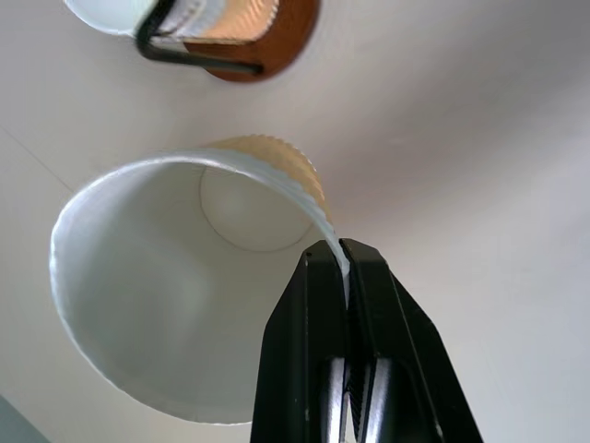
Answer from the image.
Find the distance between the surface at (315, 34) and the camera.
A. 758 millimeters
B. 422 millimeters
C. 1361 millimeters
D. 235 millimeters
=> D. 235 millimeters
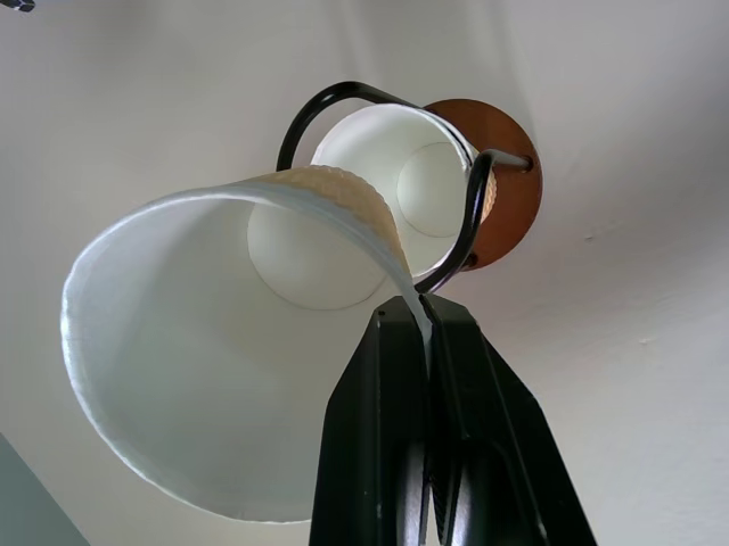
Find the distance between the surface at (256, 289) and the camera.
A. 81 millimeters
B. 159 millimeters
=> B. 159 millimeters
